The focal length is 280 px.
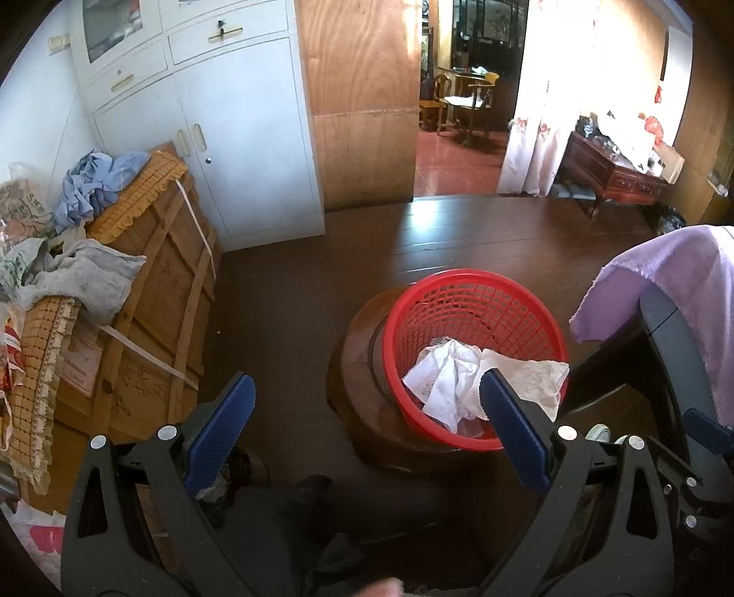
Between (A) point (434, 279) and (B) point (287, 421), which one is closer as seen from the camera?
(A) point (434, 279)

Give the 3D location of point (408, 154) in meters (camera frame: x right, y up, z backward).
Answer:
(0.217, 0.739, -1.361)

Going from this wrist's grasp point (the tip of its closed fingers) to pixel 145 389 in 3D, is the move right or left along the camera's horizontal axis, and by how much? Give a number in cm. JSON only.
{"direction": "left", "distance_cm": 52.8}

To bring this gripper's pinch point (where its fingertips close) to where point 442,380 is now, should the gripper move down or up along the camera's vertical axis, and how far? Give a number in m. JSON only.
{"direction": "down", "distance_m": 0.056}

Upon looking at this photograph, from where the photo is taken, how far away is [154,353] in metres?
0.56

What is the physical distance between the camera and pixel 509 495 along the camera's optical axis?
0.57 m

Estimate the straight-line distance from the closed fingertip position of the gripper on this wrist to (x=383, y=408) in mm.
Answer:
299

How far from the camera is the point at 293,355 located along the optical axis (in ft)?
2.87

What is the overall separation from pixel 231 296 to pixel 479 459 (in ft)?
3.40

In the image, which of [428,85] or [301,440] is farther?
[428,85]

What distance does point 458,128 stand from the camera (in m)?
2.53

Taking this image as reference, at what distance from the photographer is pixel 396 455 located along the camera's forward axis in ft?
1.31

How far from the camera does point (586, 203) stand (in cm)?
138.0

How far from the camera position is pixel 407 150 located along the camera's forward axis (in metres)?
1.34

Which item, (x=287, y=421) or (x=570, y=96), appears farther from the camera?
(x=570, y=96)

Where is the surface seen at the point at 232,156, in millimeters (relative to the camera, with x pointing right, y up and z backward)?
(-485, 491, -836)

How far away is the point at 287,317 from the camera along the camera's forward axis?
96.8 centimetres

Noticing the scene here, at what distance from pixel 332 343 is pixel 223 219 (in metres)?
0.69

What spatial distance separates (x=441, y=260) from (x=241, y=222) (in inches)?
33.79

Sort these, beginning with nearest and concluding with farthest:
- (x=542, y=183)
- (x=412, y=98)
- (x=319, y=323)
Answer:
(x=319, y=323)
(x=412, y=98)
(x=542, y=183)

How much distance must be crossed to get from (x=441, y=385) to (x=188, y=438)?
255 millimetres

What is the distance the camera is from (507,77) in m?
2.13

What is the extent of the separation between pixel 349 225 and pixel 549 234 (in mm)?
1056

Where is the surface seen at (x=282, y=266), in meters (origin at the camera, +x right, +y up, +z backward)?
(-0.350, 0.113, -1.118)

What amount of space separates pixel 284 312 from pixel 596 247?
1.63 meters

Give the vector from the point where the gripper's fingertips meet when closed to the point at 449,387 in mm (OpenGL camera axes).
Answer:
(86, -63, -147)

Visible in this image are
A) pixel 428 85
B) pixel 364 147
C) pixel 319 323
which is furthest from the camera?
pixel 428 85
